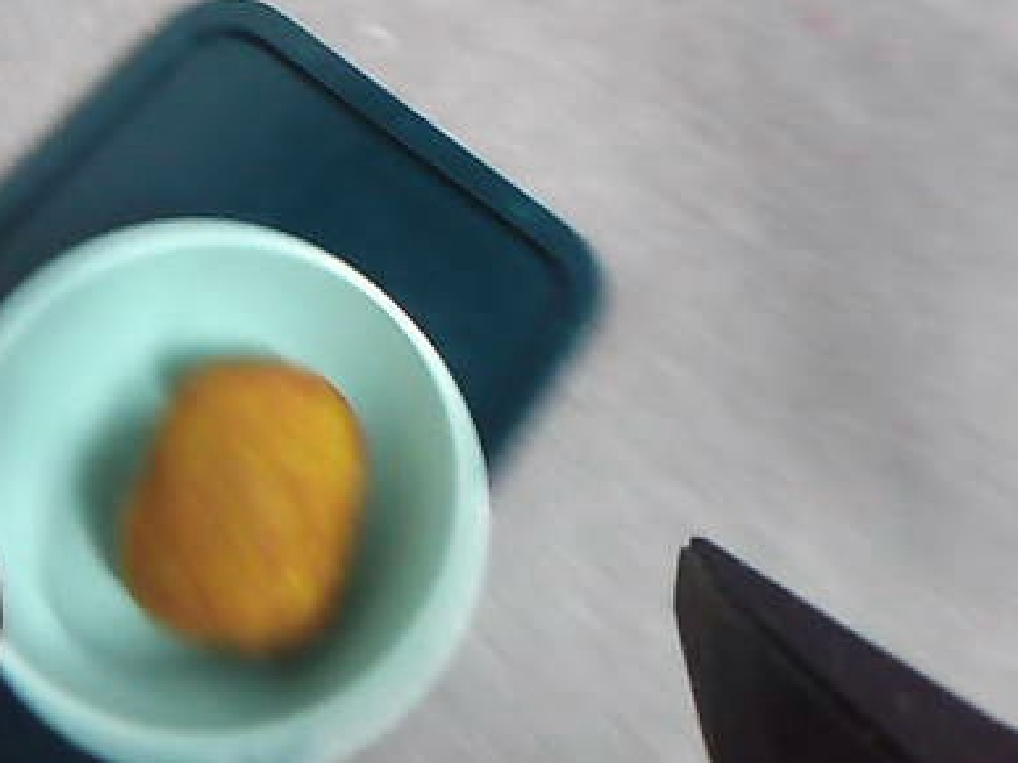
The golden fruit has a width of 2 inches.
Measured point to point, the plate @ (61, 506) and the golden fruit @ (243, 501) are 2 inches apart.
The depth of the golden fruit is 11 inches.
